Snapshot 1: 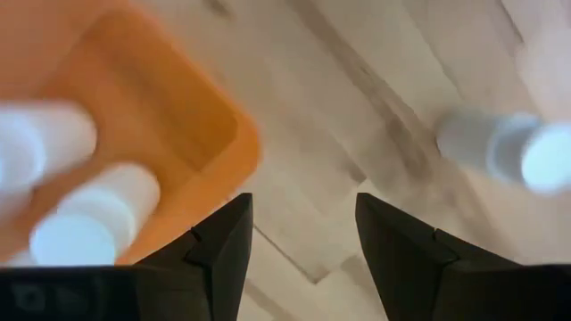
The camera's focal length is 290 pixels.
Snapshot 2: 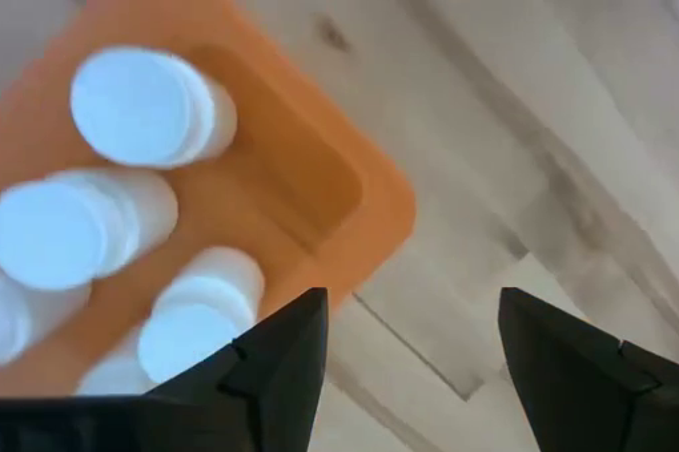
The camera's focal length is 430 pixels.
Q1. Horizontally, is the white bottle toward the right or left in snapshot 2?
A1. left

